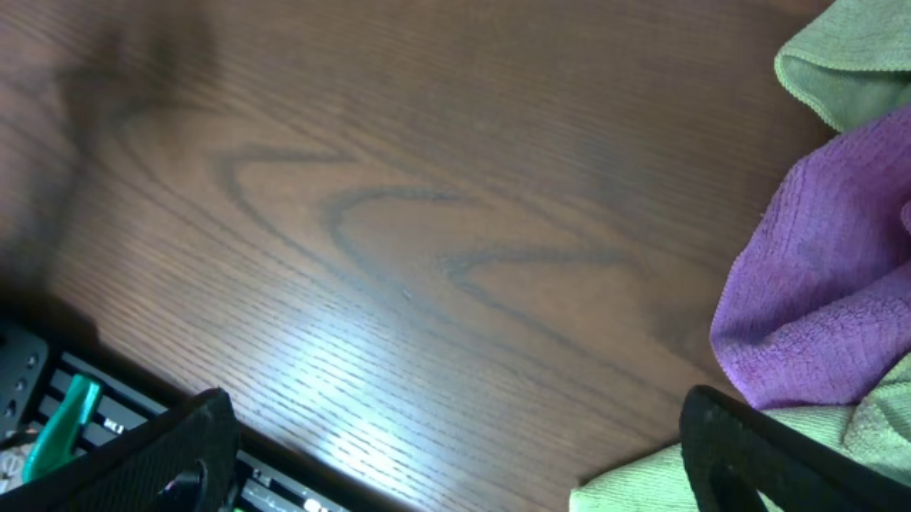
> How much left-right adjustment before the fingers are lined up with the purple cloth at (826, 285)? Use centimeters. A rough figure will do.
right 21
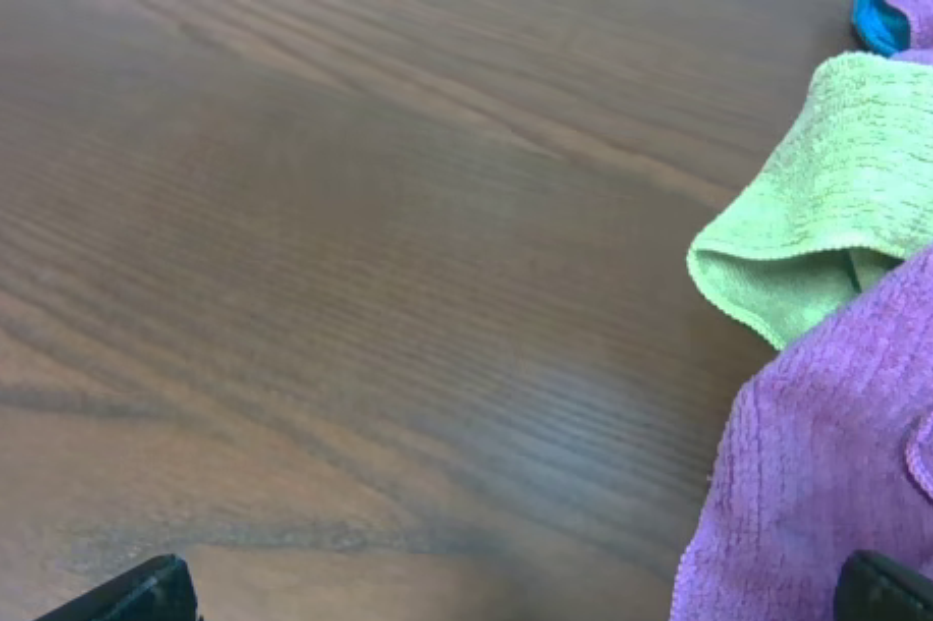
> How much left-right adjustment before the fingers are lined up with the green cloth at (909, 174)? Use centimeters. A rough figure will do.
right 14
